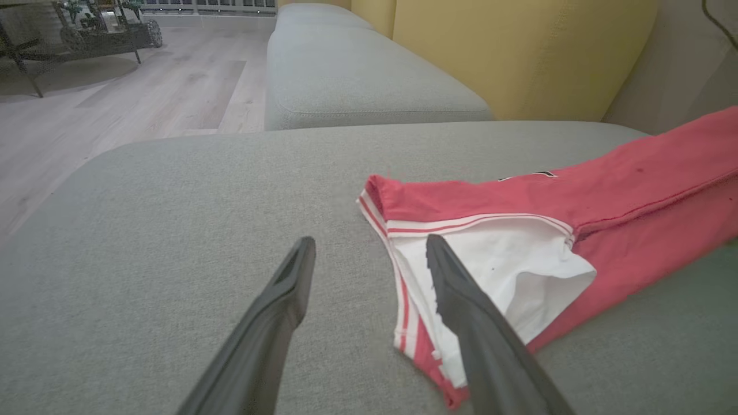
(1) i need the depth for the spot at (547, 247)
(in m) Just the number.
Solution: 0.216
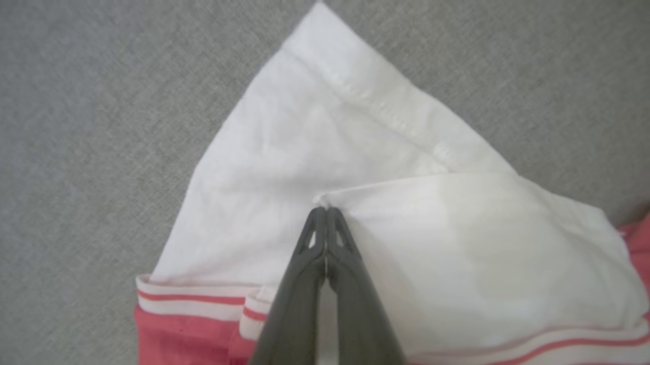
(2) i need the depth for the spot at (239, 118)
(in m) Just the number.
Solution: 0.096
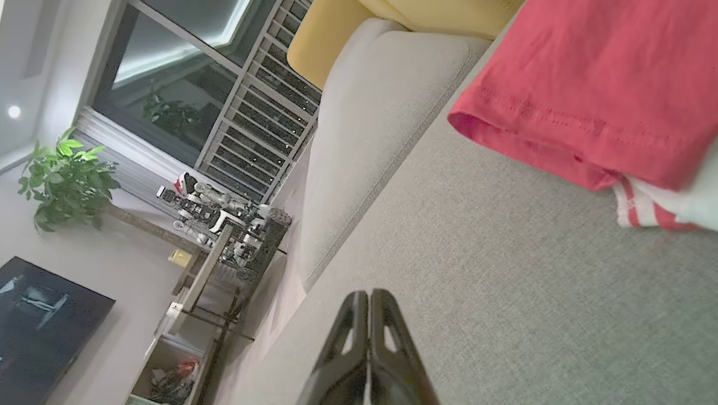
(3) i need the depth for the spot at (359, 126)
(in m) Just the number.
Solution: 0.894
